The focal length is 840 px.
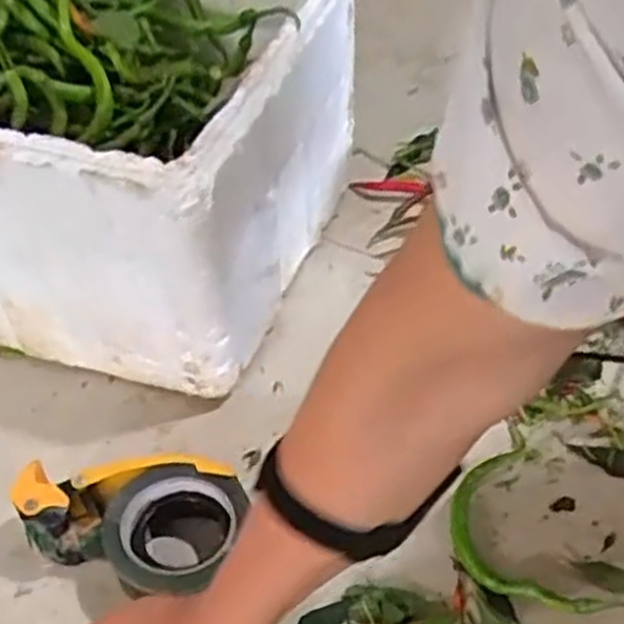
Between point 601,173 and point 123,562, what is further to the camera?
point 123,562

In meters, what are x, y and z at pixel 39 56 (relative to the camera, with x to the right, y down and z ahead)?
(-0.231, -0.209, 0.764)

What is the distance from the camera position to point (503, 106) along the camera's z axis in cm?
25.0

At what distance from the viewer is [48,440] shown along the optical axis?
0.71 m

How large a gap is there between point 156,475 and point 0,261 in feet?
0.74

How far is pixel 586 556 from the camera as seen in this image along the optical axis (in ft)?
2.00

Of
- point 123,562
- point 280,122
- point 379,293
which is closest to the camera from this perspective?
point 379,293

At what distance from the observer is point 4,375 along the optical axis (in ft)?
2.53

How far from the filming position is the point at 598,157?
23.0 cm

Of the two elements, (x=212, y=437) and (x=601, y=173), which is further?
(x=212, y=437)

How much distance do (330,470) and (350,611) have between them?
24.2 centimetres

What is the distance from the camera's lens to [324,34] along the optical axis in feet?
2.44

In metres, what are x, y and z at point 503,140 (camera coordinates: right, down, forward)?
(0.054, -0.046, 0.251)

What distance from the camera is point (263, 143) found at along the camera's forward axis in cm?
66.4

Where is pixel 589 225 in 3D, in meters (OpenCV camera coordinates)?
(0.081, -0.023, 0.255)

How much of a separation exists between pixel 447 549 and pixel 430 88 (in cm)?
65.5

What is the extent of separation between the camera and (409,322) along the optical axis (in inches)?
13.28

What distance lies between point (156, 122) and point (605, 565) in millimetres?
516

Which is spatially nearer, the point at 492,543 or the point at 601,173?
the point at 601,173

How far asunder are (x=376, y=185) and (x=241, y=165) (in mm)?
344

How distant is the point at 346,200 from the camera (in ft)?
3.02

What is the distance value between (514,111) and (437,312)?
10.4 cm

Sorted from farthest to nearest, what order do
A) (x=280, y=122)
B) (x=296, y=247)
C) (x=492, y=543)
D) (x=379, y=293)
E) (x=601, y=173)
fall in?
(x=296, y=247)
(x=280, y=122)
(x=492, y=543)
(x=379, y=293)
(x=601, y=173)
